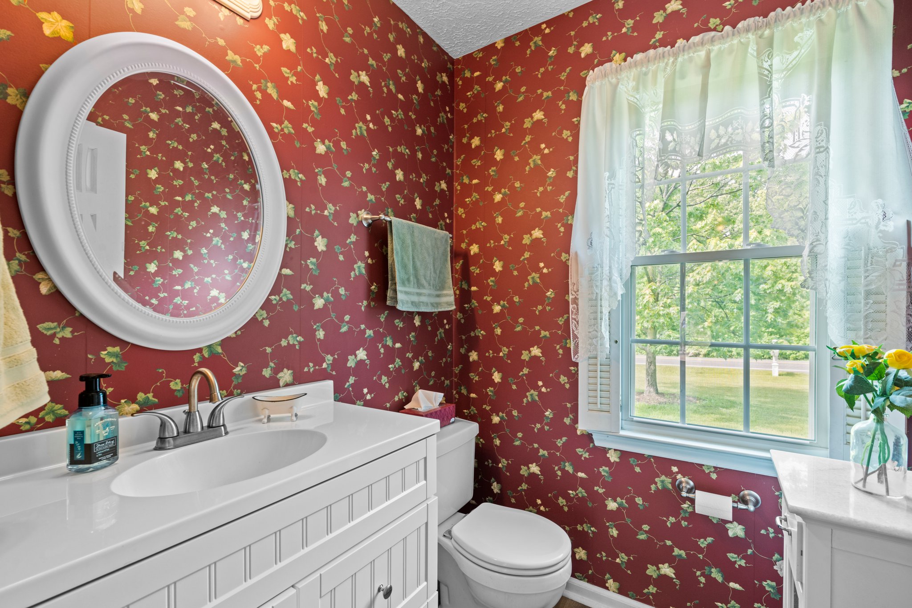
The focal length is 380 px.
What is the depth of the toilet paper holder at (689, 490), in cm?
127.4
